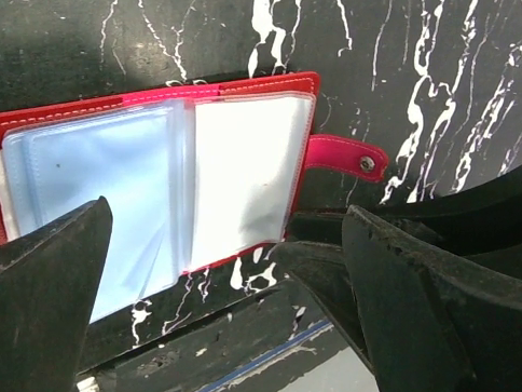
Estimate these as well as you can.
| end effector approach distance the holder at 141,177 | 25 mm. |
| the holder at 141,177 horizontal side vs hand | Left. |
